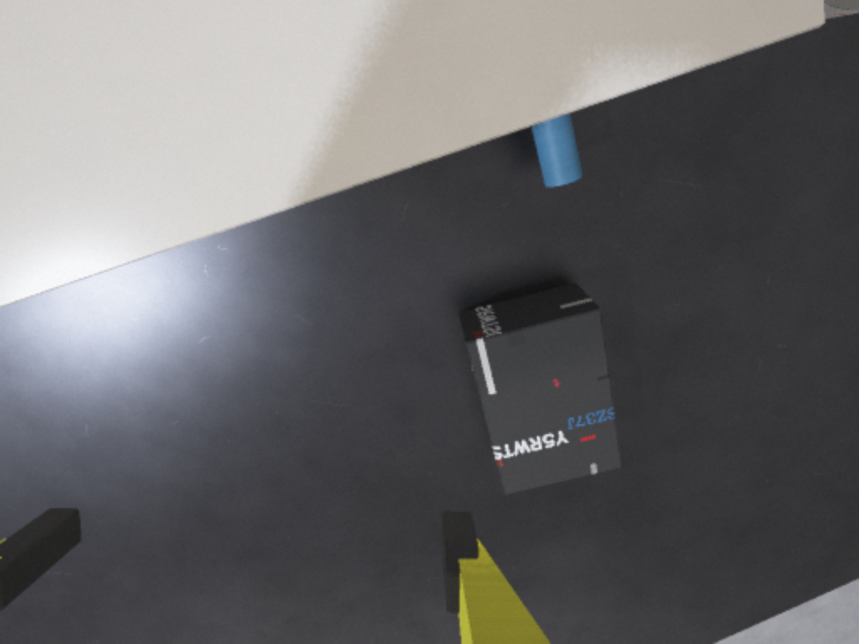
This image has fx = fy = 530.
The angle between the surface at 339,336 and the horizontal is 0 deg.
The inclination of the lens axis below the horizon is 67 deg.
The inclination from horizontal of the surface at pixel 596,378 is 0 deg.
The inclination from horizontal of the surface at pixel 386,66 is 0 deg.
